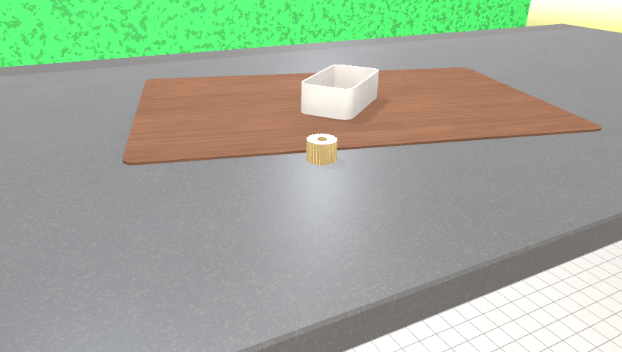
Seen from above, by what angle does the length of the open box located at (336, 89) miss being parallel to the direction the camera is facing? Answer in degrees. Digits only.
23

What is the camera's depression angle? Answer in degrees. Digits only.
25

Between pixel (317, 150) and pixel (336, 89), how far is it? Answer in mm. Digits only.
123

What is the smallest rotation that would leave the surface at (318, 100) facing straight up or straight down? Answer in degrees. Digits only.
90

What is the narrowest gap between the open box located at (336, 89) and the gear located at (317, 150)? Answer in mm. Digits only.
94

